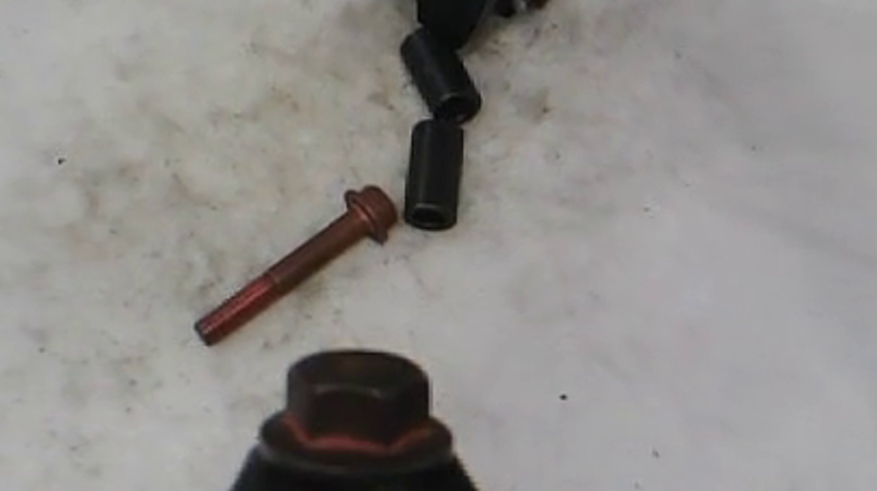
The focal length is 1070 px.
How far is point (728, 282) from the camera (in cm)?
35.4
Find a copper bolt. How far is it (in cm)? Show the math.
Location: (369, 215)
Opposite edges: (225, 338), (388, 197)
Size in pixels = √((388 − 225)² + (338 − 197)²) = 216 px
Physical size ≈ 6.9 cm
Depth = focal length × physical size ÷ size in pixels = 1070 × 6.9 ÷ 216 = 34.2 cm
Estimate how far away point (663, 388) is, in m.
0.337
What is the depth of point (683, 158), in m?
0.374
